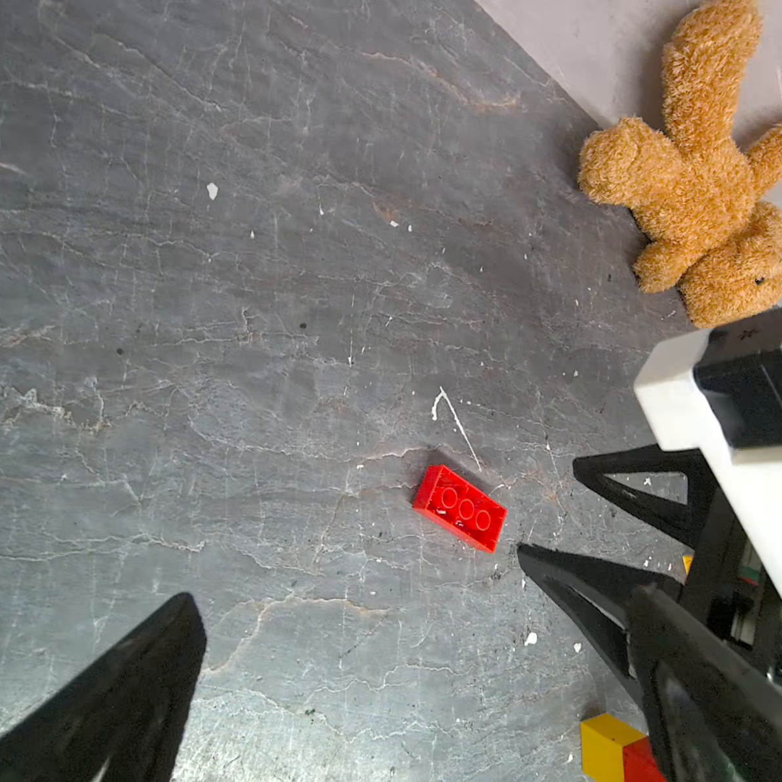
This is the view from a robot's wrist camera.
[request] how far r the fingers from the square yellow brick @ (x=608, y=734)
[reply] 34.7 cm
